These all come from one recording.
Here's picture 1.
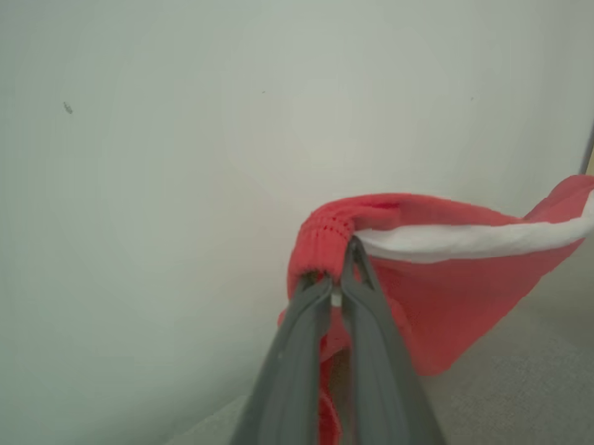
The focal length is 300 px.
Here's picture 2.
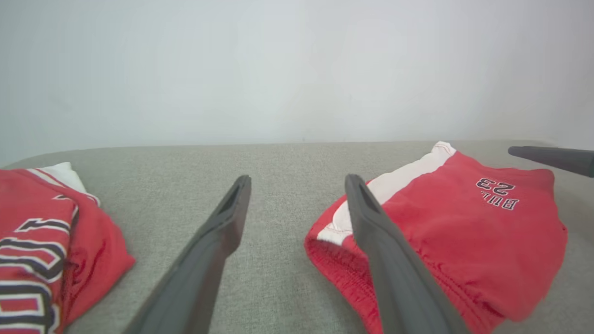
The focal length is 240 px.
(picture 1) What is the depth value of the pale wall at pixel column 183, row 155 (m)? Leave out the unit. 0.317
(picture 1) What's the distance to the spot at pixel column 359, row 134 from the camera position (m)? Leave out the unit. 0.428
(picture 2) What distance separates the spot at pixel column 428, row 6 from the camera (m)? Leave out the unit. 0.469
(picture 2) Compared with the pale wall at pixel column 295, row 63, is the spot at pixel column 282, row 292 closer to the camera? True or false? true
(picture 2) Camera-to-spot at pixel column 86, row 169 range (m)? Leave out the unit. 0.297
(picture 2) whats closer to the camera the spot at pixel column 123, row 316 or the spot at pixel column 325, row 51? spot at pixel column 123, row 316
